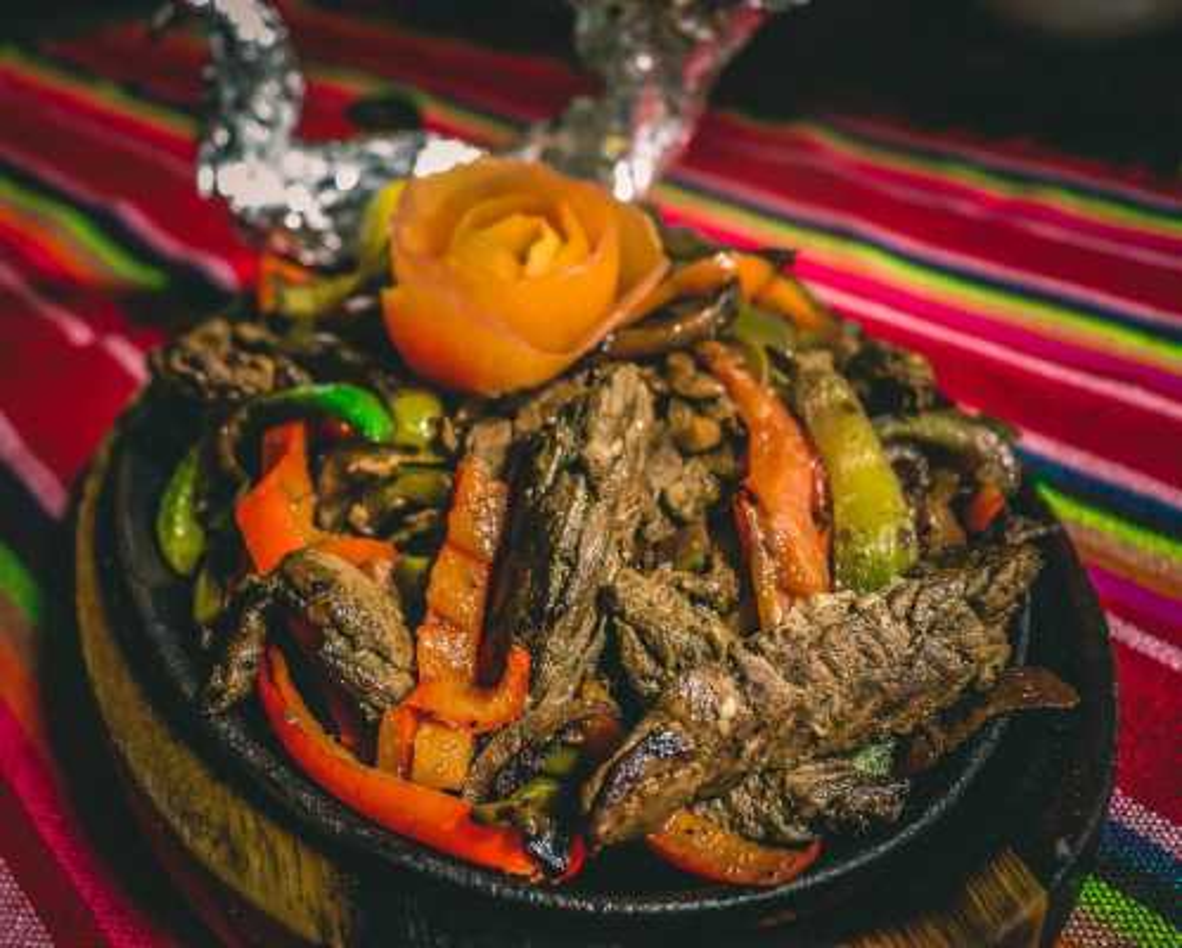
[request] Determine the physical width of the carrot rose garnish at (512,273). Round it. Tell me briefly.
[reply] About 0.08 m across.
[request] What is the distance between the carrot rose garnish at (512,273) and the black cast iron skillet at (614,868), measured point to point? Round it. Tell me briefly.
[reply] Somewhere around 0.16 m.
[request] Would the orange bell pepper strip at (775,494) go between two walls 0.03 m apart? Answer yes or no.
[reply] Yes
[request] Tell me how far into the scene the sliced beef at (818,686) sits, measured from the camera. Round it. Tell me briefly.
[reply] Around 0.37 m.
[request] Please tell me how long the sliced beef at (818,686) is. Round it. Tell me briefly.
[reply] My estimate is 0.12 m.
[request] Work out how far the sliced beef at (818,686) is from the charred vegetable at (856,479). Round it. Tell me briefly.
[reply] They're about 0.06 m apart.
